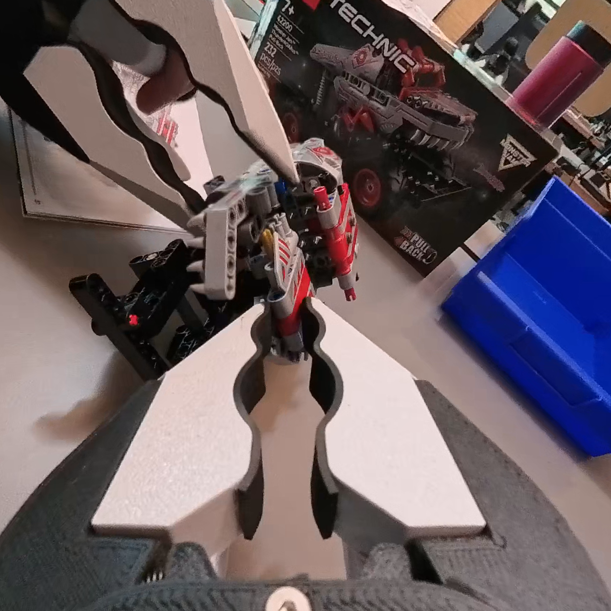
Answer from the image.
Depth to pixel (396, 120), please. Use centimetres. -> Somewhere near 35.3 centimetres.
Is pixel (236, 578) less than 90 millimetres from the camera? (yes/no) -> no
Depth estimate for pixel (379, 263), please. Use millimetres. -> Estimated at 366 millimetres.
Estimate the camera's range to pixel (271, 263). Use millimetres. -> It's 137 millimetres away.
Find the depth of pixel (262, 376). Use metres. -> Maybe 0.106 metres.
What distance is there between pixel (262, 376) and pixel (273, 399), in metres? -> The distance is about 0.108 metres.
